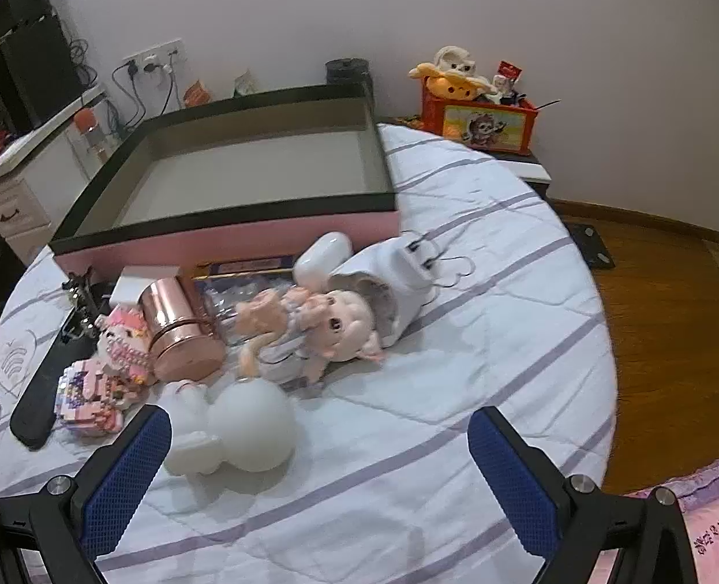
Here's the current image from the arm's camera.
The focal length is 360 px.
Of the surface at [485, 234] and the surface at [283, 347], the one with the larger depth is the surface at [485, 234].
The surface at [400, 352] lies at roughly 8.1 in from the camera.
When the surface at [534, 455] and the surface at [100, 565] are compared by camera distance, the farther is the surface at [100, 565].
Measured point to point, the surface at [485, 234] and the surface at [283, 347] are 6.9 in apart.
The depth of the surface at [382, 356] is 7.6 in.
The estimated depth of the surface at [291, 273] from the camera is 9.0 in.
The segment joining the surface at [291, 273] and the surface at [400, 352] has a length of 3.4 in.
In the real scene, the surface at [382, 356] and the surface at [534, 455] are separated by 4.7 in, point to point.
